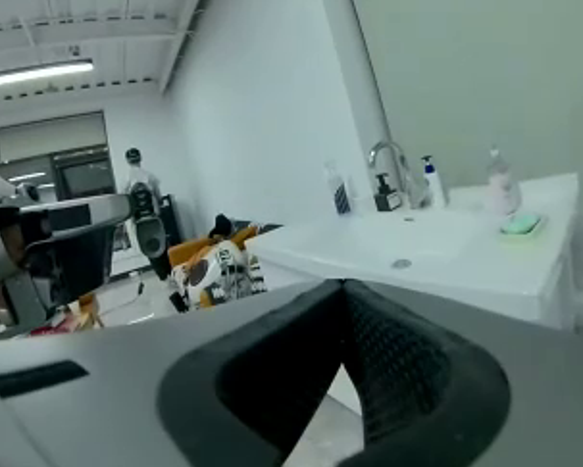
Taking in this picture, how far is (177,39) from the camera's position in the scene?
2.66 m

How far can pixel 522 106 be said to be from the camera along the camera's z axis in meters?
0.68

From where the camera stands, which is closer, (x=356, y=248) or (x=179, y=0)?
(x=356, y=248)

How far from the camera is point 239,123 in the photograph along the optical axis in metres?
2.12

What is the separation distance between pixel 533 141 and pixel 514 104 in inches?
5.49

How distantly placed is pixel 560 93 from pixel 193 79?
10.612 feet

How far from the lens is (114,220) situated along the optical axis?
0.878 feet

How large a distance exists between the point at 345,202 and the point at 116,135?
4136mm

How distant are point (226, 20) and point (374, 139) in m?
1.59

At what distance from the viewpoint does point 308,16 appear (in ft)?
3.56

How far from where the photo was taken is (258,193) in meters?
2.19

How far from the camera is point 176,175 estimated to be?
14.396 feet

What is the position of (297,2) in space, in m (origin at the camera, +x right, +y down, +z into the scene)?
(-0.015, -1.090, 1.109)

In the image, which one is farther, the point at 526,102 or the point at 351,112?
the point at 351,112

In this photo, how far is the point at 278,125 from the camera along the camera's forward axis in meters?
1.63

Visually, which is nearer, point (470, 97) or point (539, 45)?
point (539, 45)

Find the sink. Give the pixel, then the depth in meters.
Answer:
[430,246], 0.623 meters

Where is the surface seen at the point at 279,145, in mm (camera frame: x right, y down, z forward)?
(-79, -519, 1696)
